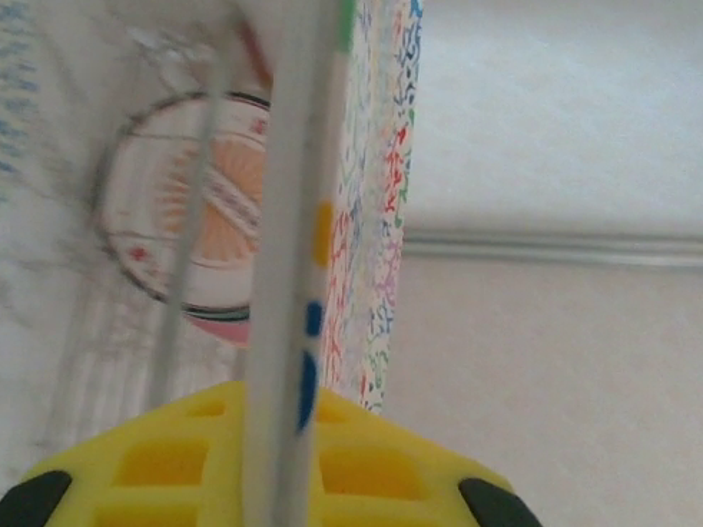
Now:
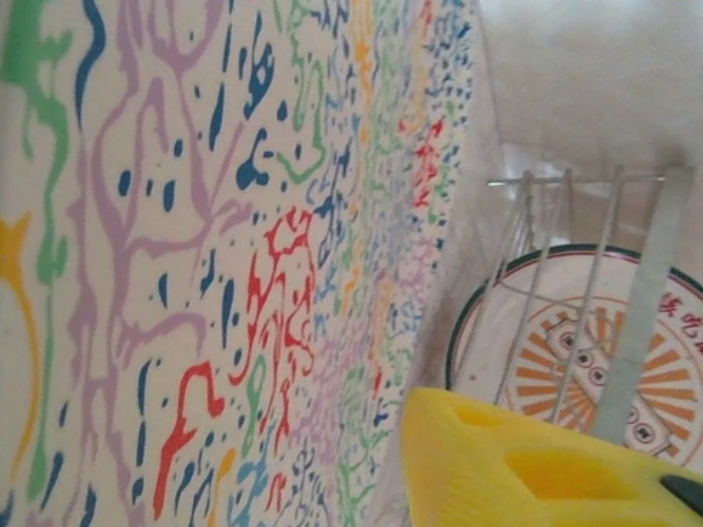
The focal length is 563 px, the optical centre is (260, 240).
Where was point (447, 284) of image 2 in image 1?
[90, 144]
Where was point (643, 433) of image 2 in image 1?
[254, 223]
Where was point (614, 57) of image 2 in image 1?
out of view
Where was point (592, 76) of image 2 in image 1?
out of view
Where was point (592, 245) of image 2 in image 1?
[199, 93]
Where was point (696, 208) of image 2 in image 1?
[276, 55]
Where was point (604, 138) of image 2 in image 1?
[186, 4]
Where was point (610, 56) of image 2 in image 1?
out of view
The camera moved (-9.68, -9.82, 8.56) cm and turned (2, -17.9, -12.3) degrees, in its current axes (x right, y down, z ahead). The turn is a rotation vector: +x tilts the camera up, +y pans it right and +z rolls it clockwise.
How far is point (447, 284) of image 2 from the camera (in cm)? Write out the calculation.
Match in image 1: (90, 144)
Lens distortion: small
Without the rotation = (90, 144) rotated by (-2, 17.9, 12.3) degrees = (291, 153)
Disparity in x = 291 - 447 = -156 px
Pixels from centre = 291 - 260 = 31 px
Depth = (focal length * move right - pixels from centre * move ahead) / disparity = (563 * (-9.68) - 31 * 8.56) / (-156) = (-5449.84 - 265.36) / (-156) = -5715.2 / (-156) = 36.6 cm
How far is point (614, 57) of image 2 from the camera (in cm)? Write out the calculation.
Match in image 1: out of view, so can't triangulate
Depth ≈ 28.8 cm
